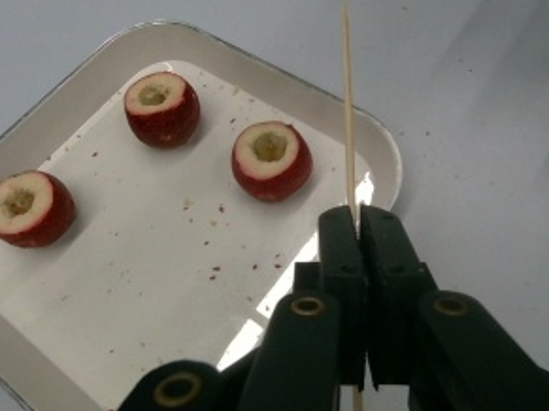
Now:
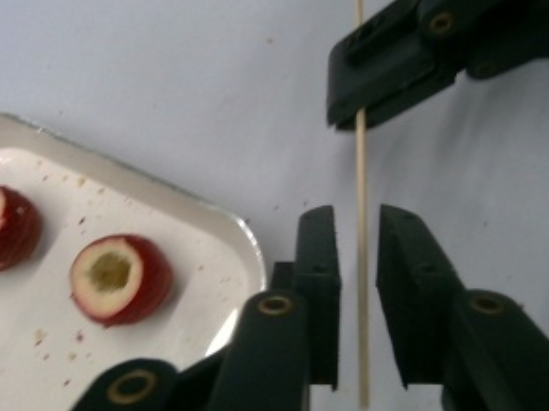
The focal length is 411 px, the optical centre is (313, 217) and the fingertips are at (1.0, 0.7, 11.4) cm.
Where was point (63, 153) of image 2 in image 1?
[225, 65]
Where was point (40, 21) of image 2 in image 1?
out of view
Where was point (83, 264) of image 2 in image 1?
[247, 138]
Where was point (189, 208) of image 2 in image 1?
[331, 118]
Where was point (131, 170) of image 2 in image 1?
[290, 77]
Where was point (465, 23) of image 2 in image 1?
out of view
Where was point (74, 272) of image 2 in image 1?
[239, 143]
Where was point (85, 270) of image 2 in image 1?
[249, 142]
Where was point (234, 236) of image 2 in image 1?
[368, 145]
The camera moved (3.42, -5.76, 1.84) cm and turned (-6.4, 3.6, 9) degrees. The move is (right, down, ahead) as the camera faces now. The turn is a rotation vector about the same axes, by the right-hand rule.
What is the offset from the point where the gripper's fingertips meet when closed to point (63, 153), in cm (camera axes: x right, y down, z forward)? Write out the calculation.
Match in image 1: (225, 65)
Lens distortion: small
Without the rotation = (225, 65) rotated by (6.4, -3.6, -9) degrees = (165, 26)
Disparity in y = 26 − 153 = -127 px
Pixels from centre = 26 − 217 = -191 px
Depth = (focal length × move down − pixels from centre × move ahead) / disparity = (411 × (-5.76) − (-191) × 1.84) / (-127) = (-2367.36 − (-351.44)) / (-127) = -2015.92 / (-127) = 15.9 cm
Right of the camera = (x − centre x) × depth / focal length = (63 − 313) × 15.9 / 411 = -9.7 cm
Down from the camera = (y − centre y) × depth / focal length = (153 − 217) × 15.9 / 411 = -2.5 cm
Offset = (right, down, depth) − fingertips = (-9.7, -2.5, 15.9) − (1.0, 0.7, 11.4) = (-10.7, -3.2, 4.5) cm
Would closing now pinch that exact spot? no
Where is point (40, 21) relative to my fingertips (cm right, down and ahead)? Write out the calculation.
Match in image 1: out of view, so can't triangulate
Depth ≈ 19.1 cm
Right of the camera = (x − centre x) × depth / focal length = (40 − 313) × 19.1 / 411 = -12.7 cm
Down from the camera = (y − centre y) × depth / focal length = (21 − 217) × 19.1 / 411 = -9.1 cm
Offset = (right, down, depth) − fingertips = (-12.7, -9.1, 19.1) − (1.0, 0.7, 11.4) = (-13.7, -9.8, 7.7) cm
Would closing now pinch that exact spot? no
